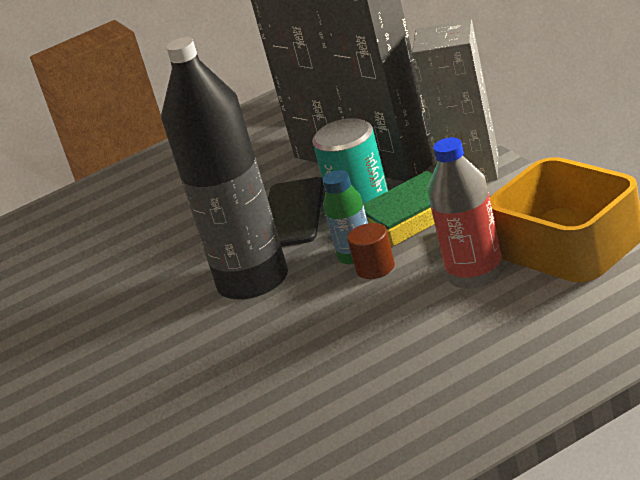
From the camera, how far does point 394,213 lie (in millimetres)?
1821

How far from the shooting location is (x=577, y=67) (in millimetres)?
4100

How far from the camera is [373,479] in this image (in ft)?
4.842

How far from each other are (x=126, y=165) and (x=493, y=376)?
30.83 inches

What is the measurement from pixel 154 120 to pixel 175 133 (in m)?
2.413

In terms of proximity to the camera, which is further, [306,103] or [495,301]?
[306,103]

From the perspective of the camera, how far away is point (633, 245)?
5.572ft

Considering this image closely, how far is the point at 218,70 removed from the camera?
462.7 cm

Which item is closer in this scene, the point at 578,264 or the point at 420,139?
the point at 578,264

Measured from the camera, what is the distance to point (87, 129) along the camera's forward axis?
399.7 cm

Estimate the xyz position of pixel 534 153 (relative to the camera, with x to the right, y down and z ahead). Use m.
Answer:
(0.523, -0.211, 3.772)

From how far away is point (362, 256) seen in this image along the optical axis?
1755 mm

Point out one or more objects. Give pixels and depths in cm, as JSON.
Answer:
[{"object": "can", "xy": [351, 155], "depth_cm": 182.9}]

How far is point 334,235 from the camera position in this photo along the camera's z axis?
5.889ft

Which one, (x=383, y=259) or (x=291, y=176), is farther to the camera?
(x=291, y=176)

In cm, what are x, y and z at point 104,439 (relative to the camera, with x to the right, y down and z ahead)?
(-22.7, 21.1, 163.1)

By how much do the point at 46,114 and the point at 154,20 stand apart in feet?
2.034

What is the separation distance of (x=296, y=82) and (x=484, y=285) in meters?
0.424
